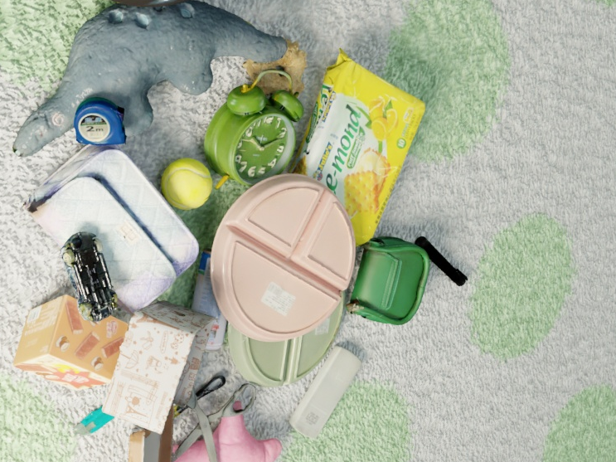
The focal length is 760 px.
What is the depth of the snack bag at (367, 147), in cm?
107.2
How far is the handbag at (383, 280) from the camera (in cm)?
116.2
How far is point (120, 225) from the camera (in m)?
0.89
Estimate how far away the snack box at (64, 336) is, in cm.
91.9
